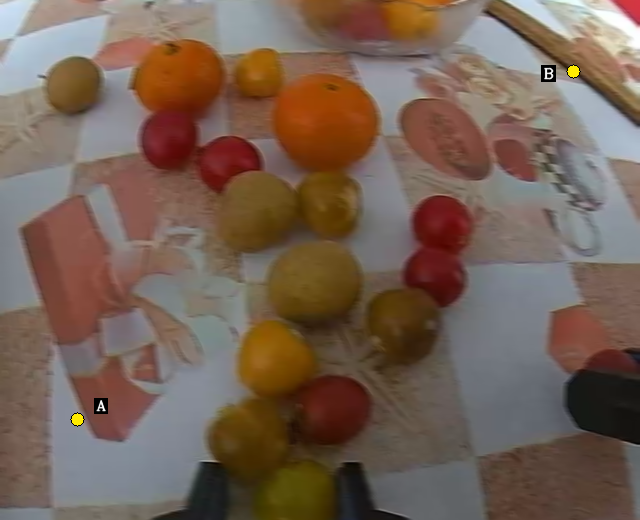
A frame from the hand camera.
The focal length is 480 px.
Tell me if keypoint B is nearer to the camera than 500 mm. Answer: yes
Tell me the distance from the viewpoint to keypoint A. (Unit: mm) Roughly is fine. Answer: 121
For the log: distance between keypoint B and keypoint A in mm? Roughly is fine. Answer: 328
